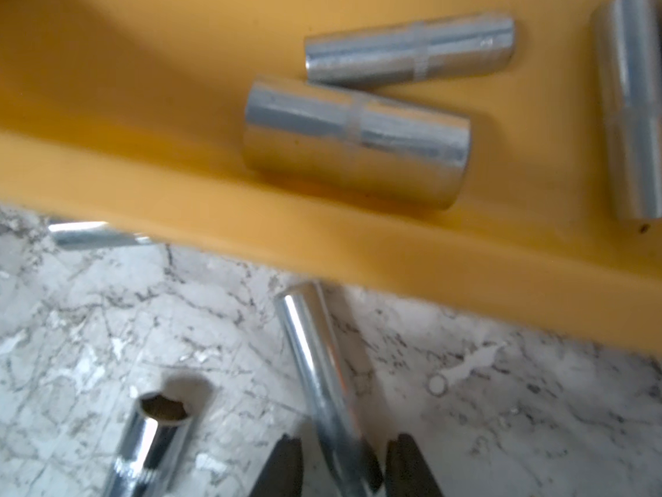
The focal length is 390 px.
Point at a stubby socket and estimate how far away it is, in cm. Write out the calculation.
Pixel: (147, 458)
Edge pixels: (116, 453), (175, 474)
Size in pixels = sqrt((175 - 116)**2 + (474 - 453)**2) = 63 px
Physical size ~ 1.4 cm
Distance from the camera = focal length * physical size / size in pixels = 390 * 1.4 / 63 = 8.7 cm
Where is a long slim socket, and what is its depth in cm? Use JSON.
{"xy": [325, 385], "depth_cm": 9.3}
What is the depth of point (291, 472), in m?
0.083
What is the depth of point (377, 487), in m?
0.095
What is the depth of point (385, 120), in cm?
8.1
